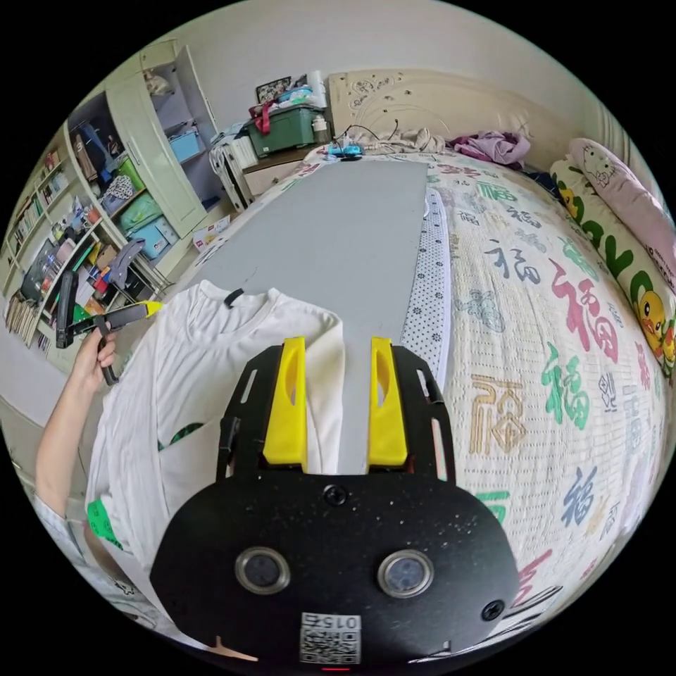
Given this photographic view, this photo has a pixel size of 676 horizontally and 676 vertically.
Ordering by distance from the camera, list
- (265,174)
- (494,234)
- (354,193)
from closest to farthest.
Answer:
(494,234) → (354,193) → (265,174)

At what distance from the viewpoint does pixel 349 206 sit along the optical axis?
366 mm

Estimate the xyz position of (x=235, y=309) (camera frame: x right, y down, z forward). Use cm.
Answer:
(-14.8, -4.6, 25.7)

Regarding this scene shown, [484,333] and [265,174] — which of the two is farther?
[265,174]

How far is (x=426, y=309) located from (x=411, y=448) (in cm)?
18.5

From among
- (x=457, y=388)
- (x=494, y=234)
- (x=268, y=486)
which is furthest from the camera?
(x=494, y=234)

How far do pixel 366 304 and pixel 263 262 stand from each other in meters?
0.201

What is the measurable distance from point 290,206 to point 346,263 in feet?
1.014

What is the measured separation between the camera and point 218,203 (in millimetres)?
1580

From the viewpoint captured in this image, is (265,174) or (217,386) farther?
(265,174)

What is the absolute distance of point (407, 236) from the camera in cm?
28.3

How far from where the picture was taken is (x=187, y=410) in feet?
0.623

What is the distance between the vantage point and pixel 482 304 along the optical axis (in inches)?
8.13

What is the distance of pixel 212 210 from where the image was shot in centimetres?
150.7

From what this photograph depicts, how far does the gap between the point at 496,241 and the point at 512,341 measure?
22.0 centimetres

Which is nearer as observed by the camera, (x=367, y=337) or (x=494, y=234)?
(x=367, y=337)

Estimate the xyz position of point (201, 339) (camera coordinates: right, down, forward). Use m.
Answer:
(-0.195, -0.003, 0.241)

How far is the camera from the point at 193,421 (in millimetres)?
182

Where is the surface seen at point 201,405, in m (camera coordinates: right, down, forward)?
(-0.160, 0.074, 0.191)

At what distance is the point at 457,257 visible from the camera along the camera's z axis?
25.2 centimetres

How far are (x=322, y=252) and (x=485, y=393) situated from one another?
285 mm

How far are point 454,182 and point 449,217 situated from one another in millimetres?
301

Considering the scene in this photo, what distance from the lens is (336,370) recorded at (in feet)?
0.592
